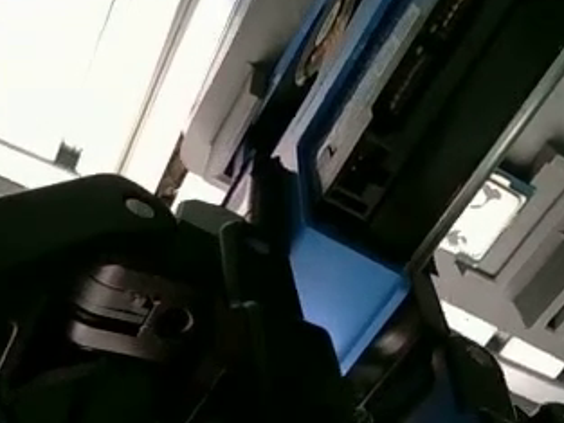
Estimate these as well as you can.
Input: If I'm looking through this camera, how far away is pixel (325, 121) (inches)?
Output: 5.6 in.
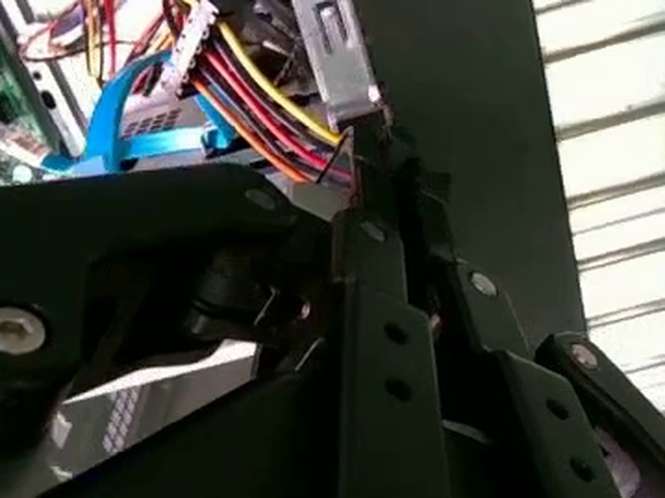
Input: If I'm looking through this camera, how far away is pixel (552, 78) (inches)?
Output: 13.5 in.
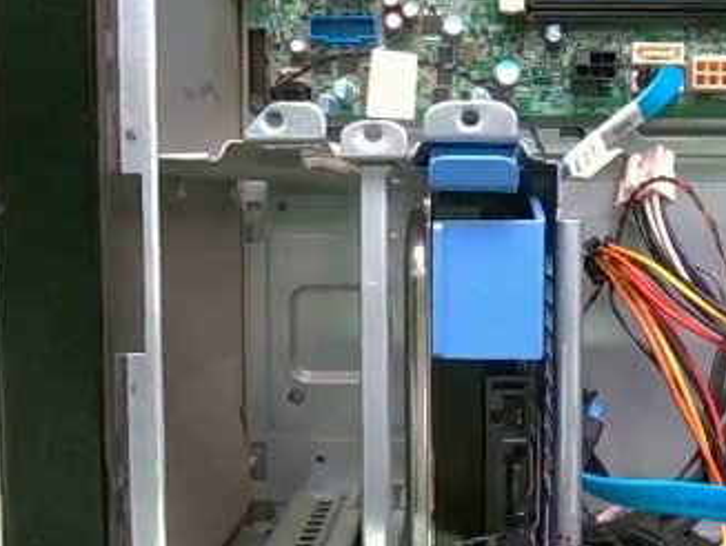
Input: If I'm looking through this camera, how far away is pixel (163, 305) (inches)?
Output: 9.2 in.
